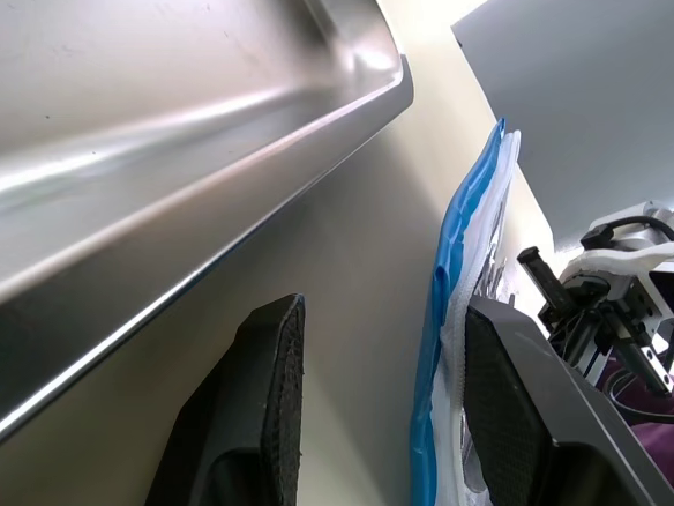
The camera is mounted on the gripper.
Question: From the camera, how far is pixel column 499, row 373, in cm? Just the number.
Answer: 7.2

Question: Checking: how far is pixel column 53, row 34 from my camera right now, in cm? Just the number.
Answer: 8.6

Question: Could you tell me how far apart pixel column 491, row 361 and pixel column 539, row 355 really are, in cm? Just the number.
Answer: 0.8

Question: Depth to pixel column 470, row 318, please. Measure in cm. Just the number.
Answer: 8.6

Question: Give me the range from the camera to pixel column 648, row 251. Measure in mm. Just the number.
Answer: 267

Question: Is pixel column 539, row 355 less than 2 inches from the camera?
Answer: No.

